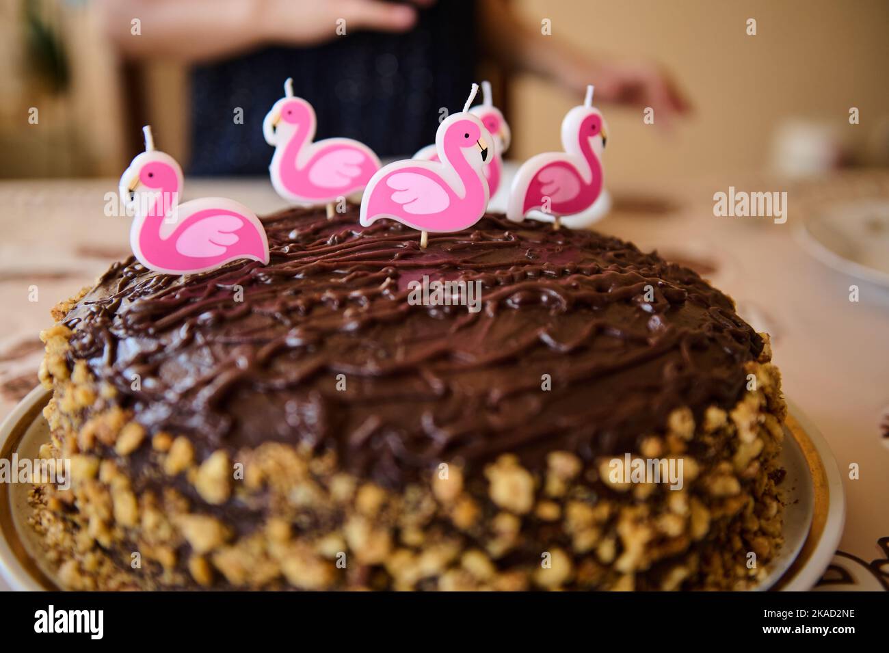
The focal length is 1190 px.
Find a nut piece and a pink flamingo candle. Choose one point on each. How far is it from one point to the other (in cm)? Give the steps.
Nut piece: at (510, 485), depth ~ 33.0 cm
Pink flamingo candle: at (436, 181), depth ~ 39.7 cm
Gap across the image ~ 9.5 cm
Depth gap = 39.7 - 33.0 = 6.7 cm
Distance = sqrt(gap across the image**2 + depth gap**2) = sqrt(9.5**2 + 6.7**2) = 11.6 cm
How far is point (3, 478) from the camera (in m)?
0.397
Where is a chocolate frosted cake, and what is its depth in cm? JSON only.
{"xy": [412, 420], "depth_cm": 33.7}
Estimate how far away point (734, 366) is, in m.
0.373
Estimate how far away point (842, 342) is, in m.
0.529
